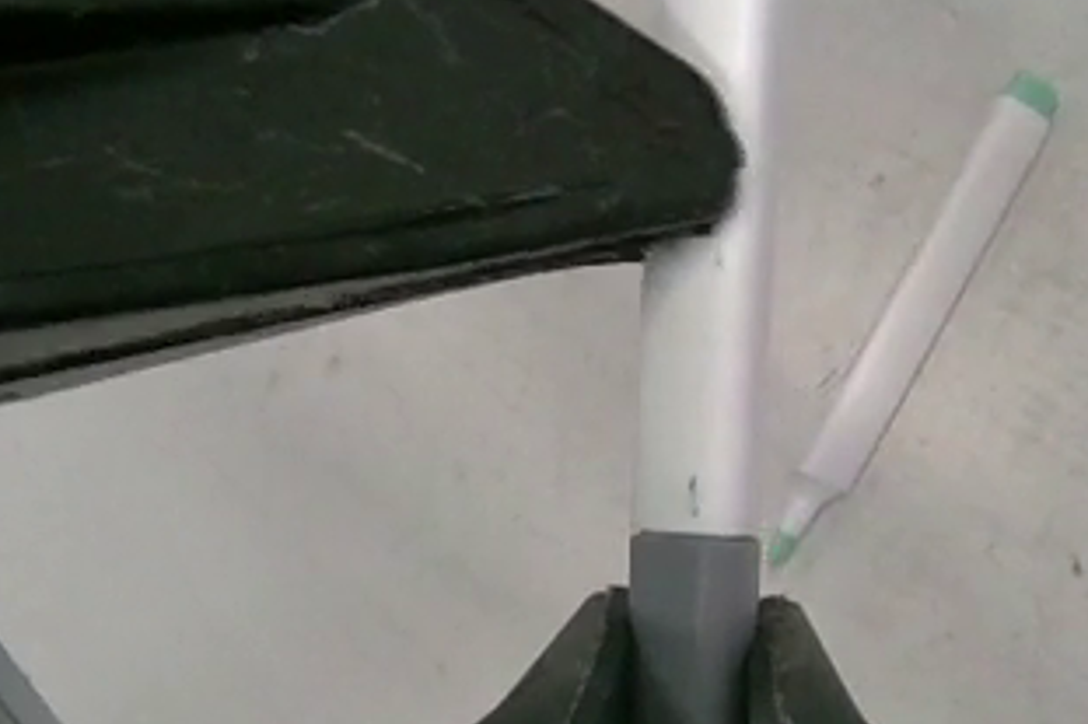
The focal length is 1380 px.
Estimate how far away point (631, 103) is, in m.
0.118
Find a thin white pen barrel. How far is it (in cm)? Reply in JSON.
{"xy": [998, 166], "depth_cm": 27.7}
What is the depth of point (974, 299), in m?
0.282
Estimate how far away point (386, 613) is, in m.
0.338
